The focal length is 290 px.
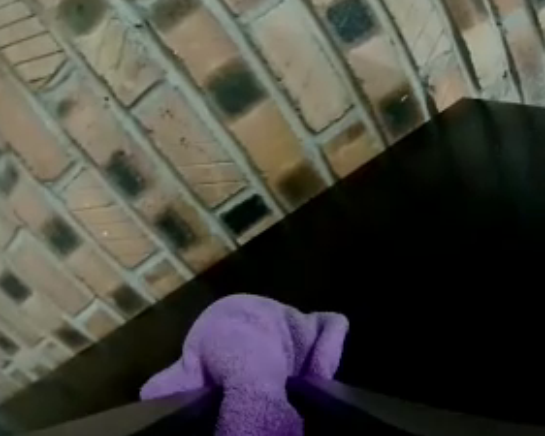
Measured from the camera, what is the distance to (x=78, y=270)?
292 mm

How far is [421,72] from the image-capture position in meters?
0.252

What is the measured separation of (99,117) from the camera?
233 millimetres

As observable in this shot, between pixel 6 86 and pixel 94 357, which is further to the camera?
pixel 94 357

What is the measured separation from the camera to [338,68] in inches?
9.61

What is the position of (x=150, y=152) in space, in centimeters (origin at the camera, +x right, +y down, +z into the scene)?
(-11.1, -6.2, 25.2)

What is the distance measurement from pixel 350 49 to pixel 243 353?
255 millimetres

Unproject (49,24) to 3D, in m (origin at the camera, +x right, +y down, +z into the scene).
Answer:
(-0.192, -0.175, 0.191)

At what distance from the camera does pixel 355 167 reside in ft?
0.928

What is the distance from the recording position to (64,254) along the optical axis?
282mm

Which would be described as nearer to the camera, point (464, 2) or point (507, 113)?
point (507, 113)

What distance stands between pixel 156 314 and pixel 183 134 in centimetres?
19.7

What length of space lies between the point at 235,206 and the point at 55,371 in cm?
38.4

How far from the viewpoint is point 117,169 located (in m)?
0.254

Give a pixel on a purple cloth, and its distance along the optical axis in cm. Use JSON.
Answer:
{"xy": [249, 361], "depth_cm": 9.8}

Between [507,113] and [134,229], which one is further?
[134,229]

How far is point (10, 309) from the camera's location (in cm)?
30.1

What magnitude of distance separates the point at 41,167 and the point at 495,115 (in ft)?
1.333
